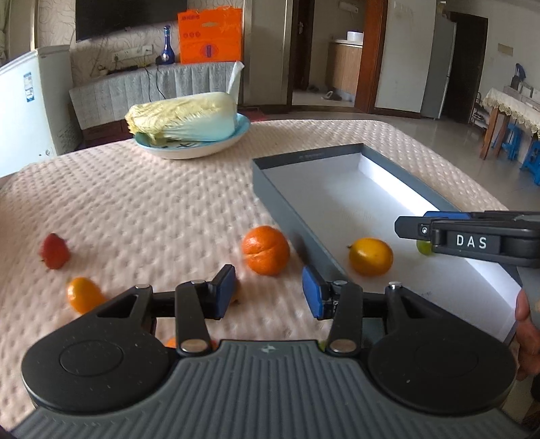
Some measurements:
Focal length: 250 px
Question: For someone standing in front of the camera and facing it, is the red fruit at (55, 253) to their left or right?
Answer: right

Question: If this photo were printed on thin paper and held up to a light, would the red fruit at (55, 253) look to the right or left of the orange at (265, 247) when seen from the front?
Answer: left

